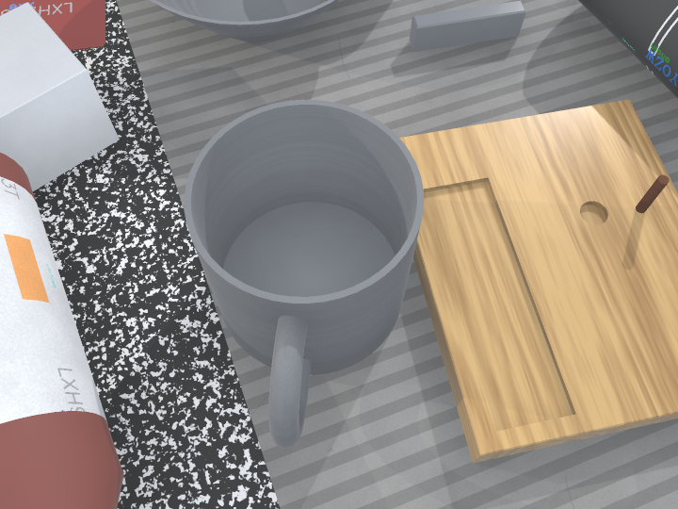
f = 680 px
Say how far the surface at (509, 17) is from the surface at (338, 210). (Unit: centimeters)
14.6 centimetres
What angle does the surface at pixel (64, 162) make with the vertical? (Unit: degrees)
0 deg
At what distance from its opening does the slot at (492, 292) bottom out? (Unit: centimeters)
0.3 centimetres
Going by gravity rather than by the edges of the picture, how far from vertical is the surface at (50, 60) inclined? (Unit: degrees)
90 deg
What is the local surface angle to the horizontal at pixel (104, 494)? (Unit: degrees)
78 deg
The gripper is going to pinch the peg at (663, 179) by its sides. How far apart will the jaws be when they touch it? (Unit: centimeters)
0.5 centimetres
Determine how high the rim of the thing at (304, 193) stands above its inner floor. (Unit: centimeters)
6.9 centimetres
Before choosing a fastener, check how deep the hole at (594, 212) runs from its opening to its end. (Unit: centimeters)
0.3 centimetres
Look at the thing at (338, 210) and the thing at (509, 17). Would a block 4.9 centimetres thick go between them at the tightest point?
yes
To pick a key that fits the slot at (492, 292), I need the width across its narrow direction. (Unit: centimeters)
3.2 centimetres
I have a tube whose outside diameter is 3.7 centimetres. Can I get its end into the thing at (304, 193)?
yes
